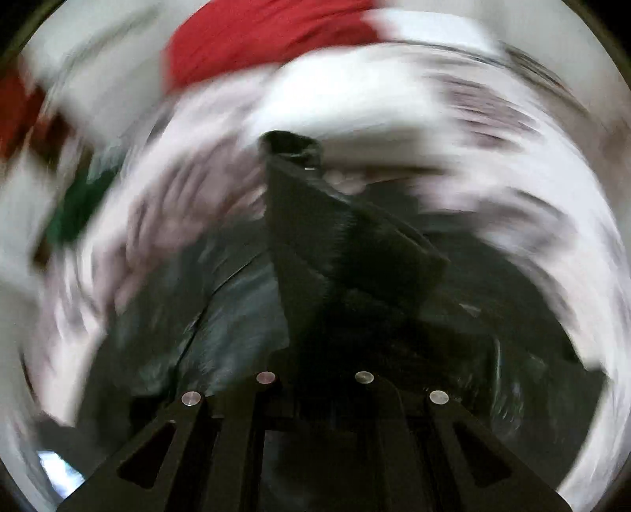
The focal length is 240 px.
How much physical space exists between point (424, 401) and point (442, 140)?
24.4 centimetres

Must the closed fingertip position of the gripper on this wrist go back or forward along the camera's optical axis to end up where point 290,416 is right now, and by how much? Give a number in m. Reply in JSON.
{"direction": "back", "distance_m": 0.063}

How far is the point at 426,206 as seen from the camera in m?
0.20

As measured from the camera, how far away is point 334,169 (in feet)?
0.76

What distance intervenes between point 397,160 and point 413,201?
0.165 feet

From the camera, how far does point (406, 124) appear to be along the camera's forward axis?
7.96 inches

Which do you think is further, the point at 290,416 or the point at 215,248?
the point at 215,248

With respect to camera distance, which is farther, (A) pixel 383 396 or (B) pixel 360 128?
(B) pixel 360 128

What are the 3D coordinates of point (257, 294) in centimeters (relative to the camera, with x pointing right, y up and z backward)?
(-4.4, -2.2, -18.0)

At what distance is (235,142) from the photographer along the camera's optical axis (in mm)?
275

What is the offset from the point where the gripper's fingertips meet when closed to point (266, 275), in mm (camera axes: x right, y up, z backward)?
(-40, 29, -58)

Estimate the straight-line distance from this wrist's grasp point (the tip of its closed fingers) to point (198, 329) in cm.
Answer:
10.6

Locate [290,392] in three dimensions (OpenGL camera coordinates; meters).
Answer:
(-0.009, -0.044, -0.076)

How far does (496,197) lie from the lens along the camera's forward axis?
0.636ft

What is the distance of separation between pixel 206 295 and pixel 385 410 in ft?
0.56

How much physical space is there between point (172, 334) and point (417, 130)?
297mm

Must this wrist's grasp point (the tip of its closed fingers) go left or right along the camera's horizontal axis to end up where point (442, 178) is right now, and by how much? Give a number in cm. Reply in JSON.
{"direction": "right", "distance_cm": 12.4}

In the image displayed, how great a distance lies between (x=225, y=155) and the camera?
27.1cm

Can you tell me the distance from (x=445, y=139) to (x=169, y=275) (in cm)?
31.3

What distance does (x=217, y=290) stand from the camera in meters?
0.19

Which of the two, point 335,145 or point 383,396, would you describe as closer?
point 383,396

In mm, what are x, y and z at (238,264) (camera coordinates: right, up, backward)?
(-64, 1, -198)

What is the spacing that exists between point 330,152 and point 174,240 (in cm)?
18.8

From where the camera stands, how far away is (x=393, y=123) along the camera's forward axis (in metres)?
0.20

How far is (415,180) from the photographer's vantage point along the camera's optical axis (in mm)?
214
